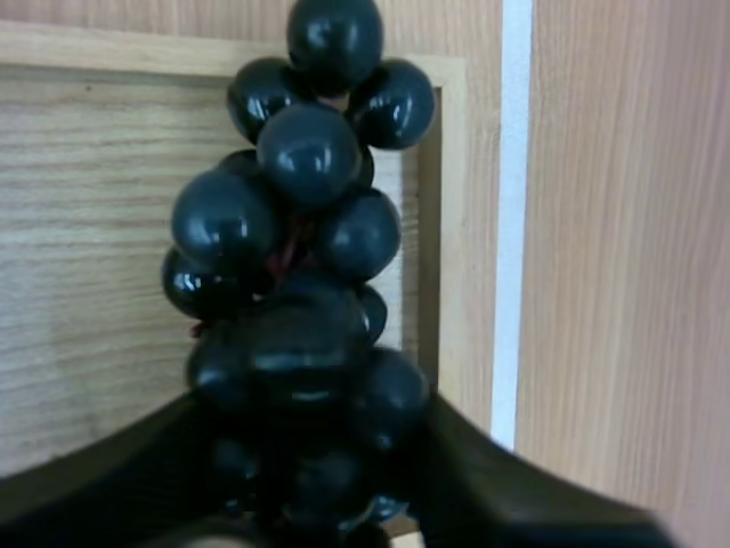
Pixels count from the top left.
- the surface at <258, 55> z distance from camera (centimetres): 10.6
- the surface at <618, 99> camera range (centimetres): 17.0
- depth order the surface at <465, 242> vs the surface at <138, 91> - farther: surface at <465, 242>
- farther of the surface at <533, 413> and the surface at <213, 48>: surface at <533, 413>
